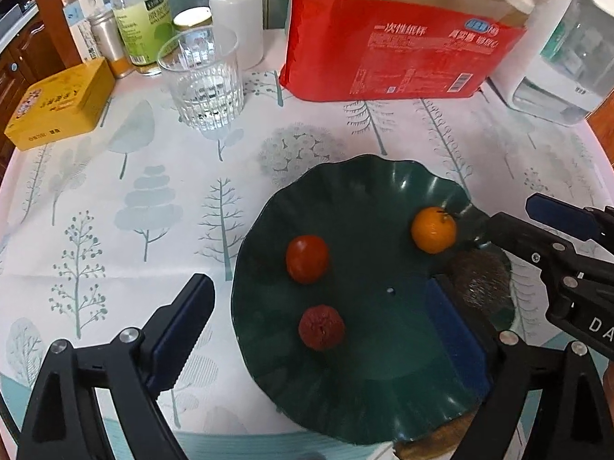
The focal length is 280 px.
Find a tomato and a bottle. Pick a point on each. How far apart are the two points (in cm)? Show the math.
Tomato: at (306, 255), depth: about 20.0 cm
Bottle: at (140, 3), depth: about 21.6 cm
Gap across the image: about 33.0 cm
Depth gap = 21.6 - 20.0 = 1.6 cm
Total distance = sqrt(gap across the image^2 + depth gap^2) = sqrt(33.0^2 + 1.6^2) = 33.0 cm
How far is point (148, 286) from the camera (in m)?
0.202
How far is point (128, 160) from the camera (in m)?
0.253
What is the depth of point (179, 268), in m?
0.213
